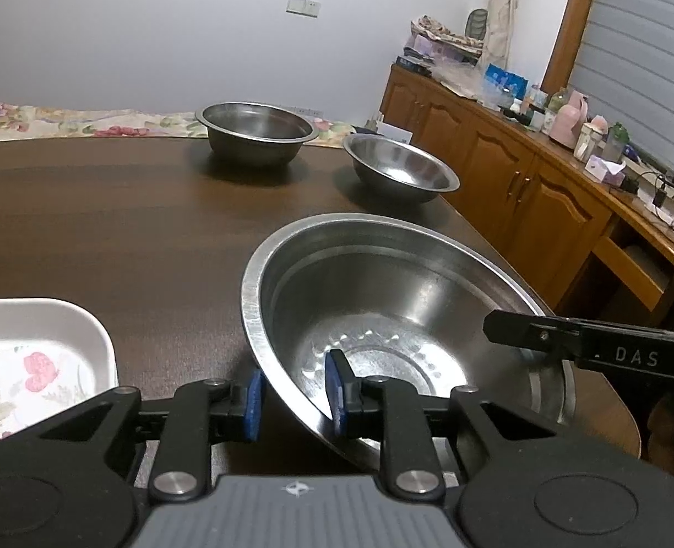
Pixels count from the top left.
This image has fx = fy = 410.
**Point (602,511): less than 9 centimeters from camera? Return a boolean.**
True

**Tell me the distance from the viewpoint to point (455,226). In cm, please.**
Roughly 42.4 centimeters.

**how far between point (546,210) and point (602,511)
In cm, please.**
Roughly 143.8 centimeters.

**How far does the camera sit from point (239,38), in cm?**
Roughly 176.9 centimeters.

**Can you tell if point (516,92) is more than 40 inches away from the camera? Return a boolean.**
True

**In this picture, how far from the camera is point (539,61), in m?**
Roughly 1.664 meters.

